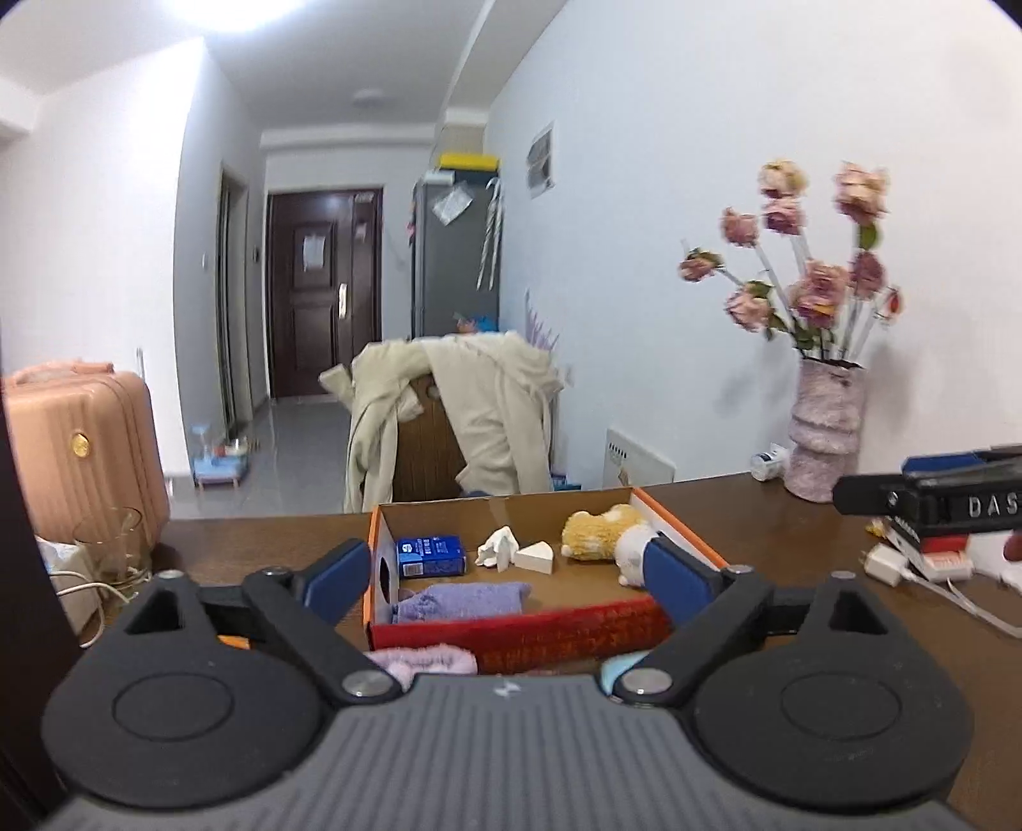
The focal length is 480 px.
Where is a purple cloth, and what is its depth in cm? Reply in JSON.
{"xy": [445, 601], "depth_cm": 40.4}
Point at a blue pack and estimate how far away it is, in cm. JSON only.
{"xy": [420, 555], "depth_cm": 50.7}
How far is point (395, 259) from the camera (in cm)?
435.8
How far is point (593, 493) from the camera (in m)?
0.59
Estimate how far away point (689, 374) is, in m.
1.21
